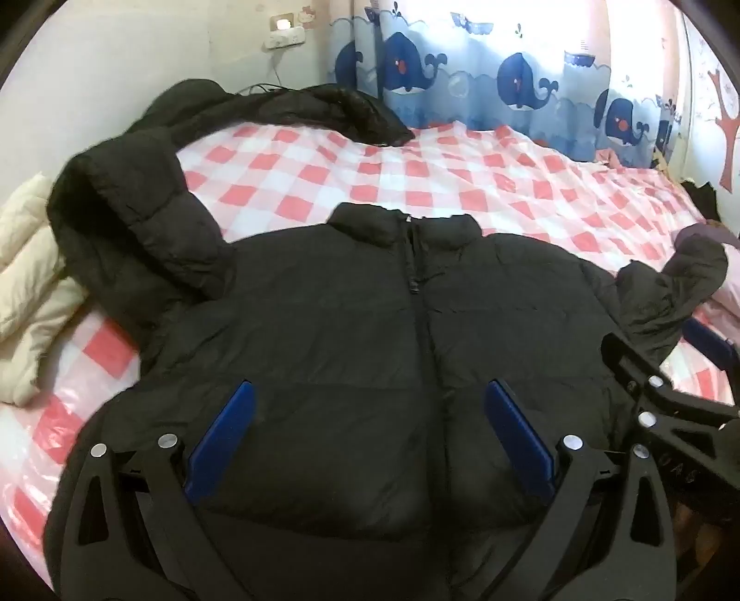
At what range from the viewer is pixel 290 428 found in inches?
6.57

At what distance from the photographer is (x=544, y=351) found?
218 mm

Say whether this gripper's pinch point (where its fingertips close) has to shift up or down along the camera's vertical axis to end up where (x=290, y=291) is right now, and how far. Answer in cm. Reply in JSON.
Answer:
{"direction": "up", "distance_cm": 4.4}

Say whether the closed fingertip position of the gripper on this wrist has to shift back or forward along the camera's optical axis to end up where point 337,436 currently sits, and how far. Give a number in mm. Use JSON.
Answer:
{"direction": "forward", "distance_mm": 33}

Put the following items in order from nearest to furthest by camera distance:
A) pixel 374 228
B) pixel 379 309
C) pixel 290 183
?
pixel 379 309, pixel 374 228, pixel 290 183

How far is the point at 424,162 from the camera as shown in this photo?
0.63 meters

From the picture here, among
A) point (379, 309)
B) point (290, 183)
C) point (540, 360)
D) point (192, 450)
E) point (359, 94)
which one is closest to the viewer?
point (192, 450)

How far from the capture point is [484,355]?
0.739 ft

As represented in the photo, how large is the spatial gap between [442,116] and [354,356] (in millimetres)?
945

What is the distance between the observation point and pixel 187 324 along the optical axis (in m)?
0.22

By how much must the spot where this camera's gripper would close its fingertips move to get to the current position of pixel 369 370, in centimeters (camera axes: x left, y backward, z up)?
(-0.2, -8.3, -1.8)

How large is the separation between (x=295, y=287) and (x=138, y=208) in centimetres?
18.5

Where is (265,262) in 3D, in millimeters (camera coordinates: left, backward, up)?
(119, -318, 46)

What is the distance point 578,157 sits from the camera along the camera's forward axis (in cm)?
82.8

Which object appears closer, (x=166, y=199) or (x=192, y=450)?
(x=192, y=450)

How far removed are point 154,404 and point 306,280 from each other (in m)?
0.20

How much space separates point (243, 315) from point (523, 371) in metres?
0.25

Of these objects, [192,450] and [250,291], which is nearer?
[192,450]

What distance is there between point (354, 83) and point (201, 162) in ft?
2.02

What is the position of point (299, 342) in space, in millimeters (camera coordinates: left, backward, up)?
(58, -233, -35)

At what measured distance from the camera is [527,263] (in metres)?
0.33

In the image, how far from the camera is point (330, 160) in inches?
22.97

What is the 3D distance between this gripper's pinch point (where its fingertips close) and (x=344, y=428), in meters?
0.06

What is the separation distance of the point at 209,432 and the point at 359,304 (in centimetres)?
22.1

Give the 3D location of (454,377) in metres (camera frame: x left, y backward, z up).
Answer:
(-0.068, -0.211, -0.059)

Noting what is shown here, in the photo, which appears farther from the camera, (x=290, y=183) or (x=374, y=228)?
(x=290, y=183)

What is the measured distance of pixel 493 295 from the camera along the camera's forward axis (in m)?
0.29
